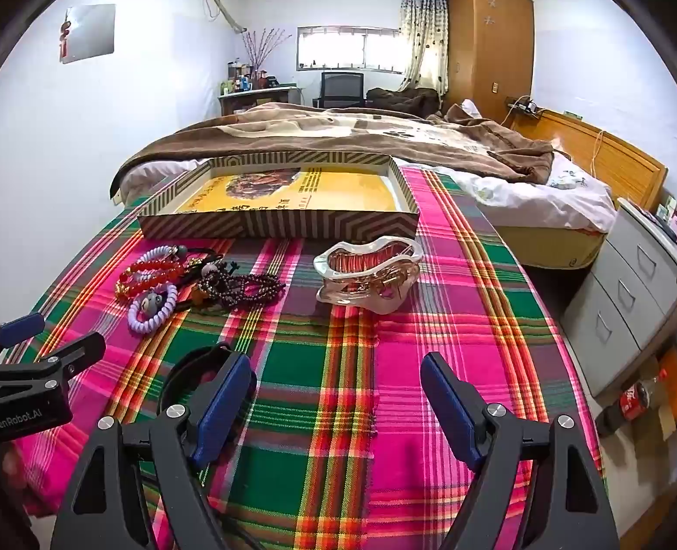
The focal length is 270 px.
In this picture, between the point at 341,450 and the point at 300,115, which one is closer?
the point at 341,450

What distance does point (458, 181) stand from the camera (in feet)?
2.074

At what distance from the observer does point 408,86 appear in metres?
2.132

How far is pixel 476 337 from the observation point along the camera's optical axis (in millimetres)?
178

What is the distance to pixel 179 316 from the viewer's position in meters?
0.185

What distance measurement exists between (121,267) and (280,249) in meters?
0.193

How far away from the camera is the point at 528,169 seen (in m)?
0.734

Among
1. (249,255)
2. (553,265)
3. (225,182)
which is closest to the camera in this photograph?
(249,255)

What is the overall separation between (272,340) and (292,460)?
0.083 metres

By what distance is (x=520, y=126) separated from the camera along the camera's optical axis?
1470 mm

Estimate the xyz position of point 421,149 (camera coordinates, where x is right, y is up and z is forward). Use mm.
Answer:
(300, 456, 861)

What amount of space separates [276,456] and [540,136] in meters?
2.148

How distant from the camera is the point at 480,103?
5.144 ft

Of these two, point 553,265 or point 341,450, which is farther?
point 553,265

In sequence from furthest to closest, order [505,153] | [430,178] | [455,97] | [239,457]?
[455,97] > [505,153] > [430,178] > [239,457]

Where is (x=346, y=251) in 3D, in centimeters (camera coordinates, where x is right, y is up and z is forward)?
(0.6, 1.8, 19.6)

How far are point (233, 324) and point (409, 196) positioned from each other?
0.757 feet

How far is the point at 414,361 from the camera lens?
16.3 centimetres

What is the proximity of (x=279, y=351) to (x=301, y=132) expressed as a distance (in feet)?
3.283

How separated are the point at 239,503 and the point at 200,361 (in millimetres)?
87

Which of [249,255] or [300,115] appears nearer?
[249,255]

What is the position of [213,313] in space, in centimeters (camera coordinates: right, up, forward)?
(-9.7, -2.9, 18.9)

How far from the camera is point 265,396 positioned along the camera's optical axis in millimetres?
141
